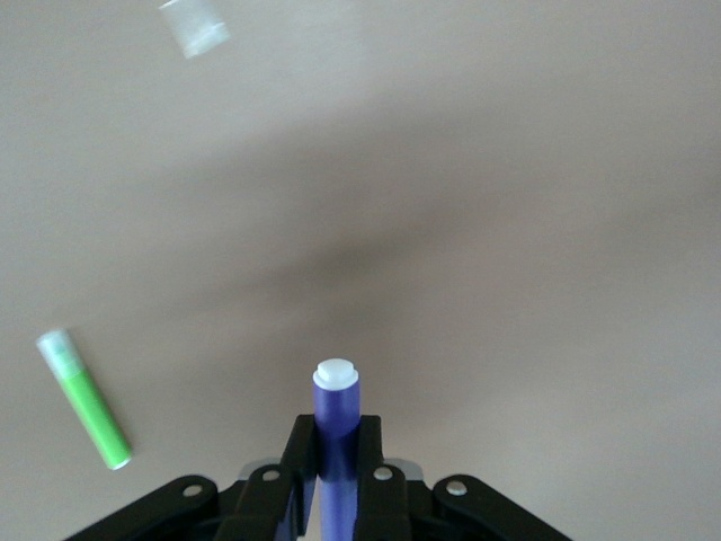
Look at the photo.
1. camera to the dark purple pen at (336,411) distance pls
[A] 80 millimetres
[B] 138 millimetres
B
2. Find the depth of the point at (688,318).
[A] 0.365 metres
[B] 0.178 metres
A
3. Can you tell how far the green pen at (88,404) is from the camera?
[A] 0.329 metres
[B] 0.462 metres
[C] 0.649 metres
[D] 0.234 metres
A
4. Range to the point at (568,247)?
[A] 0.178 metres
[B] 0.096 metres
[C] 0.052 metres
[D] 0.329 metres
D
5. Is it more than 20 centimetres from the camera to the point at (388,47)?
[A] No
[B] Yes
B
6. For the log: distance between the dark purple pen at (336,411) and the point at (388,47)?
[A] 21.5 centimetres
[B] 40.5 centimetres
A
